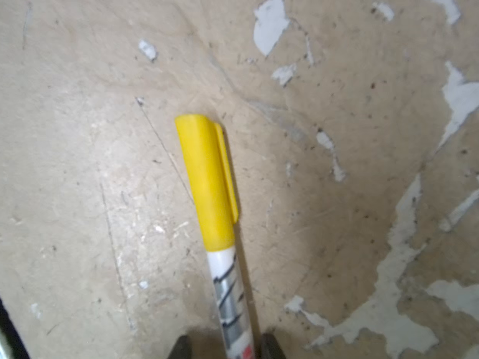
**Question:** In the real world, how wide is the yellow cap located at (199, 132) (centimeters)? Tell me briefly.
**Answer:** The span of the yellow cap located at (199, 132) from edge to edge is 1.4cm.

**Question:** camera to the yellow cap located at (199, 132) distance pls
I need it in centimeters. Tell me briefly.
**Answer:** Looking through the camera, the yellow cap located at (199, 132) is about 8.1cm away.

